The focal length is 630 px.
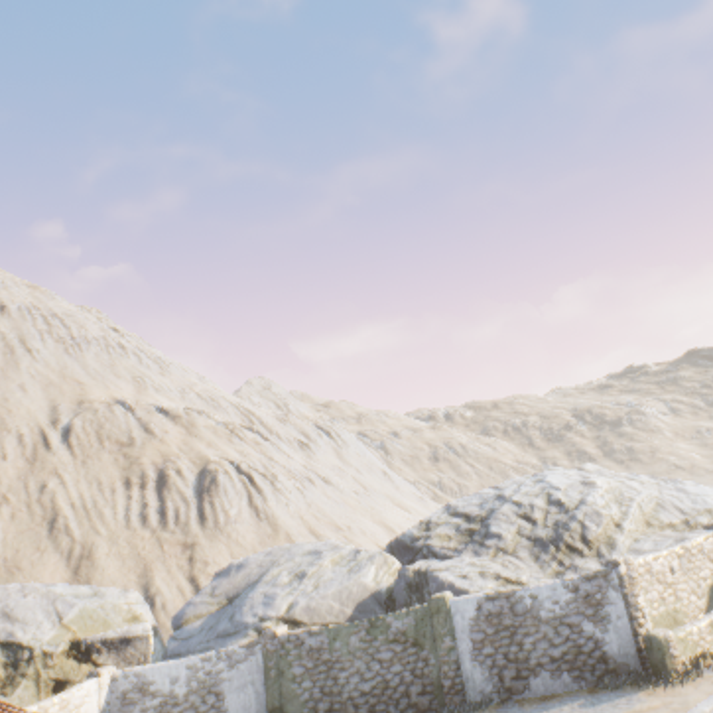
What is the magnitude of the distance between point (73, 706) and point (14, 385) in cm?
5247

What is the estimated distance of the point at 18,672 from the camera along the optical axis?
26156mm

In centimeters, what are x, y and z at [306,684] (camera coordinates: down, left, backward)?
(1068, 130, -2378)

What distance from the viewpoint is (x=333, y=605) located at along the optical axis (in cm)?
2667

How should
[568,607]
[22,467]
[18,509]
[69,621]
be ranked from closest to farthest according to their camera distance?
[568,607] < [69,621] < [18,509] < [22,467]

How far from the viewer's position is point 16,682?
2592 cm

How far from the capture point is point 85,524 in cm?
5215

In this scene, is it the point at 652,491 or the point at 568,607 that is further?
the point at 652,491

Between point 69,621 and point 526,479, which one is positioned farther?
point 526,479

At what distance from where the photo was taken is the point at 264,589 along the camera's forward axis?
2848cm

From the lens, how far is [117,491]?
5640 centimetres

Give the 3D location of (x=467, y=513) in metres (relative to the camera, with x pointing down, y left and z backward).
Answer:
(7.69, -5.94, -32.98)

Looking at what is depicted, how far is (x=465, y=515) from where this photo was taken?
3285 cm

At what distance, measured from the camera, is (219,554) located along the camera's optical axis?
5009 centimetres

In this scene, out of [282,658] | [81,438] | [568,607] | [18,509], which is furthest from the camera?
[81,438]

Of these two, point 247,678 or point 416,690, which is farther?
point 247,678

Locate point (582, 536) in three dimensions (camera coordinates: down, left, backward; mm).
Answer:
(7681, -9988, -27654)

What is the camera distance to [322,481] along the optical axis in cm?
6924

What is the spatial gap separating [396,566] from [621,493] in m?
12.2

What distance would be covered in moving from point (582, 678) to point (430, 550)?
1077 centimetres

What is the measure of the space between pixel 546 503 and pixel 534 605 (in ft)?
35.3

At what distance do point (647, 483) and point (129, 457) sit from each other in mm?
44427

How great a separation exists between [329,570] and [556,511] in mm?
10621
